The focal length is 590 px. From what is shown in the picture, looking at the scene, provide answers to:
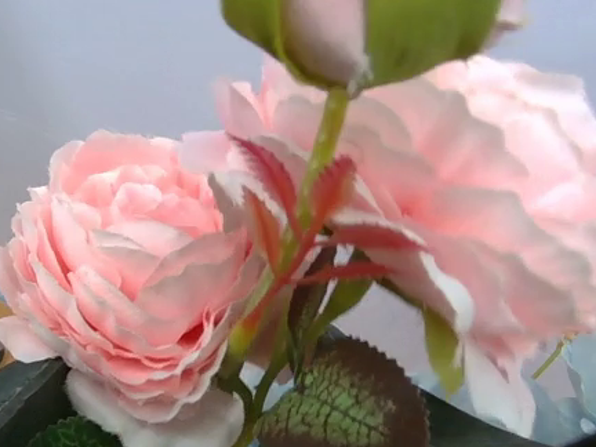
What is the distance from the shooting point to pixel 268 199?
0.304ft

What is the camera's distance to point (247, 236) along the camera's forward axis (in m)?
0.10

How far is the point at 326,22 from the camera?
0.246 ft

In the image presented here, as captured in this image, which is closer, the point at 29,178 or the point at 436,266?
the point at 436,266

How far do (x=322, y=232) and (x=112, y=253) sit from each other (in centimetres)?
3.7

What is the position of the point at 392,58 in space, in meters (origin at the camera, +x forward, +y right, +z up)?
(0.077, 0.012, 0.021)

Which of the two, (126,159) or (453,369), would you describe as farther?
(126,159)

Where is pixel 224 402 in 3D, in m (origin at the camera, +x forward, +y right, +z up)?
(0.104, -0.013, -0.032)

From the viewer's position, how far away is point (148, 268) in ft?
0.33

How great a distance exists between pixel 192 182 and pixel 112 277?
0.074 ft

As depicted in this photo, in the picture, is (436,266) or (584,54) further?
(584,54)

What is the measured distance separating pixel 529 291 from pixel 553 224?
0.01m

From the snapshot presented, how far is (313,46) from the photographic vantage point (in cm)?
7.6

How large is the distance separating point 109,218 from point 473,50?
67mm

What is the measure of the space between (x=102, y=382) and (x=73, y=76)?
1.316ft

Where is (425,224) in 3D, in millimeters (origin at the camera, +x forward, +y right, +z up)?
(91, 19, 0)

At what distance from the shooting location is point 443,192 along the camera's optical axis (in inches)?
3.53

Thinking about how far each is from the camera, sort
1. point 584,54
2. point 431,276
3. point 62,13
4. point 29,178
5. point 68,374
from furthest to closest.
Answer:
1. point 29,178
2. point 62,13
3. point 584,54
4. point 68,374
5. point 431,276

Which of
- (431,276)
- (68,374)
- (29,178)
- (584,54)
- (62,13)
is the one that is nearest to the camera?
(431,276)

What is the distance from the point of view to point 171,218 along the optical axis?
0.345 ft

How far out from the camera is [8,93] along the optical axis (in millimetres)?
474

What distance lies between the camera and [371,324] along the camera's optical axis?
48.9cm

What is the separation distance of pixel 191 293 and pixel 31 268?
0.112 feet
